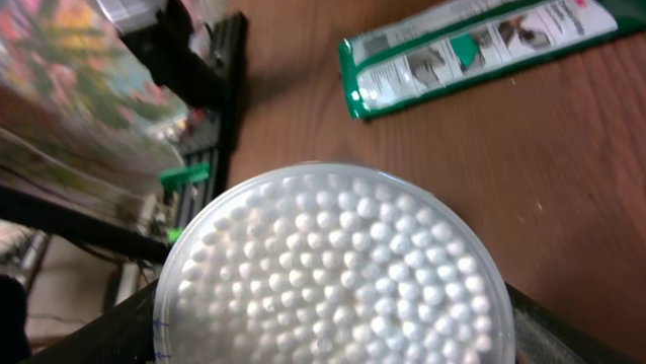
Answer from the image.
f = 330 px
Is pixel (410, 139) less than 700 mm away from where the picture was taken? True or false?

true

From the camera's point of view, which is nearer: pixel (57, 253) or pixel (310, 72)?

It's pixel (310, 72).

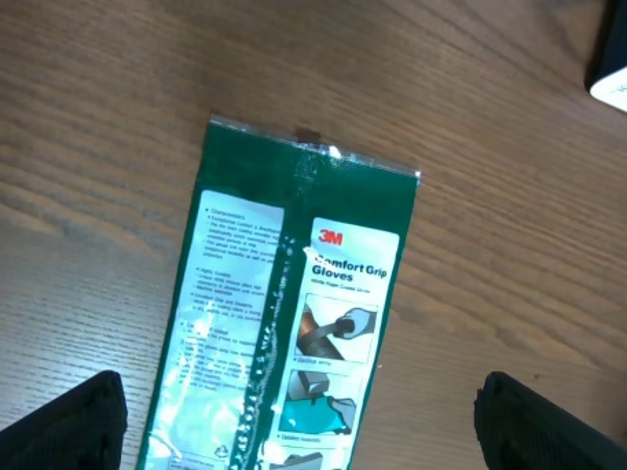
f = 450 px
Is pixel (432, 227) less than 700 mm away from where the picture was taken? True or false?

true

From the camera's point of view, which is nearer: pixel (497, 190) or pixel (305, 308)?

It's pixel (305, 308).

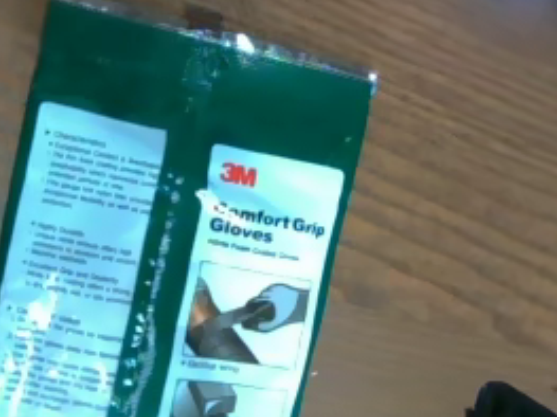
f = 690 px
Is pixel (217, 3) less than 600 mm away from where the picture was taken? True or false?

true

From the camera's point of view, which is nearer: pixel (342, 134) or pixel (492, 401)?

It's pixel (492, 401).

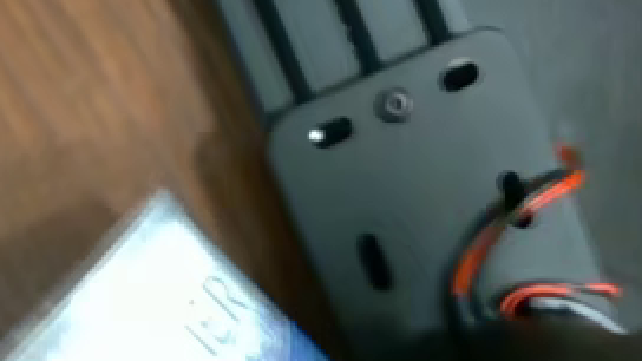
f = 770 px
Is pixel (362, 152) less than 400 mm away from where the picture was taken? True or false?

true

